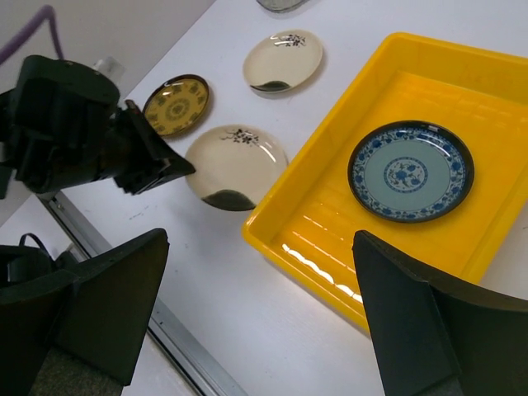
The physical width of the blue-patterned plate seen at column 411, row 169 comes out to 0.15 m.
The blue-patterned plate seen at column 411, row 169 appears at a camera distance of 0.43 m.
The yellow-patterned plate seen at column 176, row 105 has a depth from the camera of 0.64 m.
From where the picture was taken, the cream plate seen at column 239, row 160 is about 0.50 m away.
